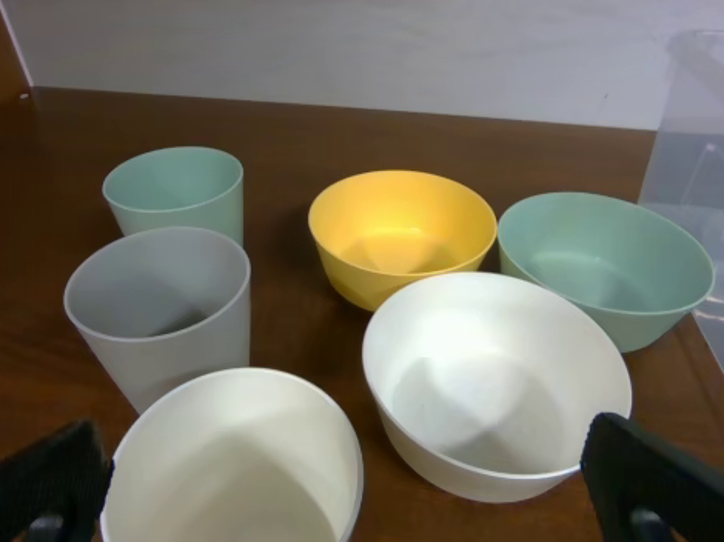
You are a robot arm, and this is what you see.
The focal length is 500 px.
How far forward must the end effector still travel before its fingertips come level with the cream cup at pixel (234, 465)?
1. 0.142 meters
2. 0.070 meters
2

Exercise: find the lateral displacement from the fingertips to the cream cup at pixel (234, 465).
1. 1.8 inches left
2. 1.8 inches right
1

